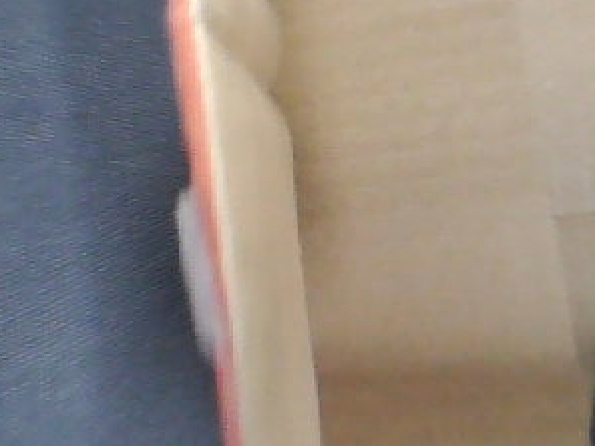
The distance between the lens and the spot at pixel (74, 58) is 26 cm.
